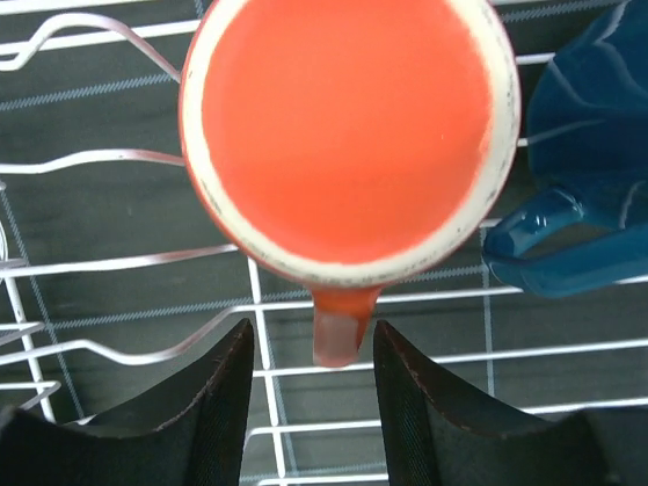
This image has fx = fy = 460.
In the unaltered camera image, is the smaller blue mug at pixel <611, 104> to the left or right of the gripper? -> Right.
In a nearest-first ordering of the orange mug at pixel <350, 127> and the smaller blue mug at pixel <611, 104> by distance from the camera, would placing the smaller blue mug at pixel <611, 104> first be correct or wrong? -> Wrong.
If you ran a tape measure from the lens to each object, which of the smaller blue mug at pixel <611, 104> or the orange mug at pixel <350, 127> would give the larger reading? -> The smaller blue mug.
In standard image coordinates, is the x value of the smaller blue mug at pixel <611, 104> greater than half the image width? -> Yes.
